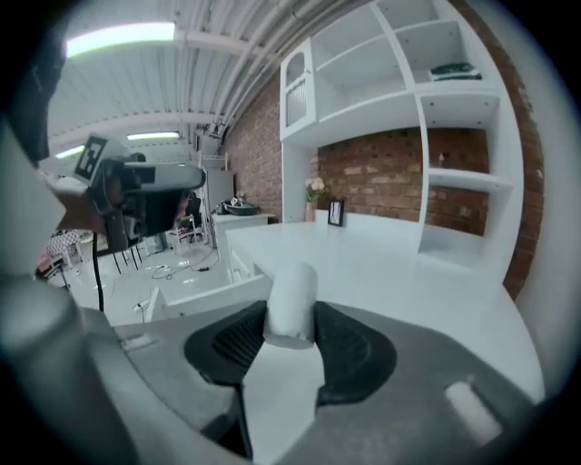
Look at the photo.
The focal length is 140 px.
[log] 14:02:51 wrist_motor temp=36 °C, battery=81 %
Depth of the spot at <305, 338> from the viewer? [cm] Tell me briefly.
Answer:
8.7 cm or so.
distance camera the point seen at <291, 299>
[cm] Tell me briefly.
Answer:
Close to 10.3 cm.
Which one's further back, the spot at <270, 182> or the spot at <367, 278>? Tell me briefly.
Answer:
The spot at <270, 182>.
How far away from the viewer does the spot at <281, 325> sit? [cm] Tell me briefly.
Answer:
Depth: 9.2 cm.
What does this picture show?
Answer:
A gripper's black fingers are around a white rounded object in front of a white desk with shelves, in a room with brick walls and bright ceiling lights.
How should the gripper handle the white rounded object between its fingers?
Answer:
Keep a steady, gentle grip on it so that it doesn't slip or get squashed.
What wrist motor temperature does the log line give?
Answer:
The log line gives a wrist motor temperature of 36 °C.
